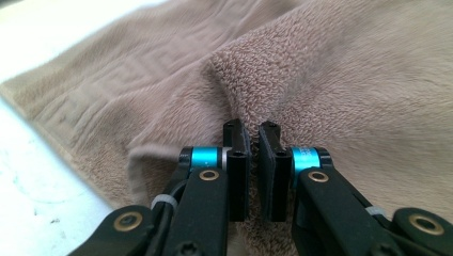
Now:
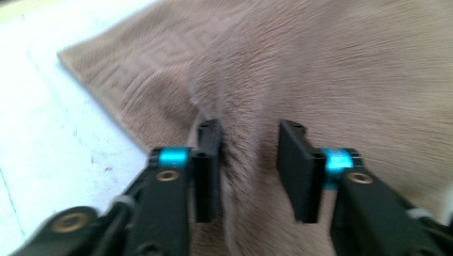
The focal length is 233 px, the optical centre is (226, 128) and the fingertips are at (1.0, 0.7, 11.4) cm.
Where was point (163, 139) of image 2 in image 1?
[120, 180]
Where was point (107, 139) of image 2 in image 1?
[54, 184]
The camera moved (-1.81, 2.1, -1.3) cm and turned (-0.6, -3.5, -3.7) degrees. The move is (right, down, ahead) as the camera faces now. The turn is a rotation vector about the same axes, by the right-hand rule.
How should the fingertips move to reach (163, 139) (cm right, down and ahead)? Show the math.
In image 1: (120, 180)
Lens distortion: small
Corrected for the turn = (120, 180) rotated by (0.6, 3.5, 3.7) degrees = (134, 170)
Parallax in y = 170 - 139 = 31 px
Pixels from centre = 170 - 128 = 42 px
Depth = (focal length * move down - pixels from centre * move ahead) / parallax = (233 * 2.1 - 42 * (-1.3)) / 31 = (489.3 - (-54.6)) / 31 = 543.9 / 31 = 17.5 cm
Right of the camera = (x - centre x) * depth / focal length = (163 - 226) * 17.5 / 233 = -4.7 cm
Down from the camera = (y - centre y) * depth / focal length = (139 - 128) * 17.5 / 233 = 0.8 cm
From the fingertips = (right, down, depth) - fingertips = (-4.7, 0.8, 17.5) - (1.0, 0.7, 11.4) = (-5.7, 0.1, 6.1) cm
Between the fingers? no
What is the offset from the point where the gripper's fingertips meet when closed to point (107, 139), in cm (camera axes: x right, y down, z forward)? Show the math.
In image 1: (54, 184)
Lens distortion: small
Corrected for the turn = (54, 184) rotated by (0.6, 3.5, 3.7) degrees = (72, 169)
Parallax in x = 72 - 107 = -35 px
Pixels from centre = 72 - 226 = -154 px
Depth = (focal length * move right - pixels from centre * move ahead) / parallax = (233 * (-1.81) - (-154) * (-1.3)) / (-35) = (-421.73 - 200.2) / (-35) = -621.93 / (-35) = 17.8 cm
Right of the camera = (x - centre x) * depth / focal length = (107 - 226) * 17.8 / 233 = -9.1 cm
Down from the camera = (y - centre y) * depth / focal length = (139 - 128) * 17.8 / 233 = 0.8 cm
From the fingertips = (right, down, depth) - fingertips = (-9.1, 0.8, 17.8) - (1.0, 0.7, 11.4) = (-10.1, 0.1, 6.4) cm
Between the fingers? no
